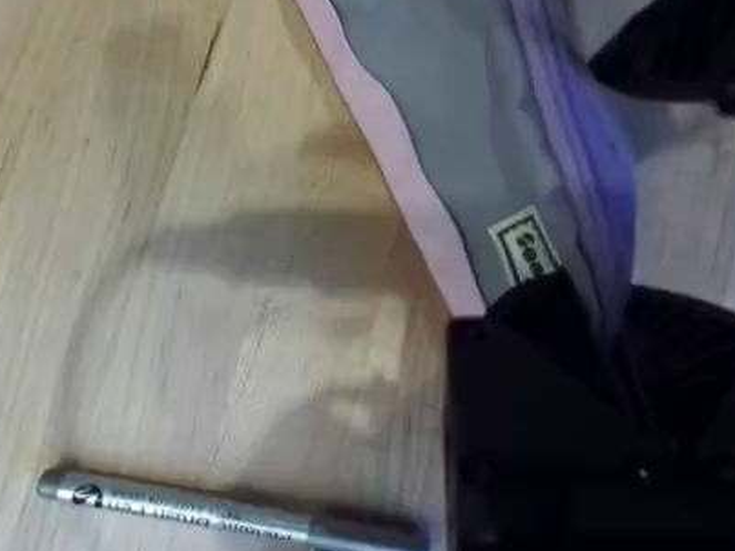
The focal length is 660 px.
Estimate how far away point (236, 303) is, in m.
0.26
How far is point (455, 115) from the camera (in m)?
0.21
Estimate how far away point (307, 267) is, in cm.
26.0
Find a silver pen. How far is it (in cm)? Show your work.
Position in the image: (230, 519)
Endpoints: (36, 487), (427, 550)
Apparent span = sqrt((427 - 36)**2 + (550 - 487)**2) = 396 px
True span ~ 14.2 cm
Depth = focal length * true span / apparent span = 660 * 14.2 / 396 = 23.7 cm
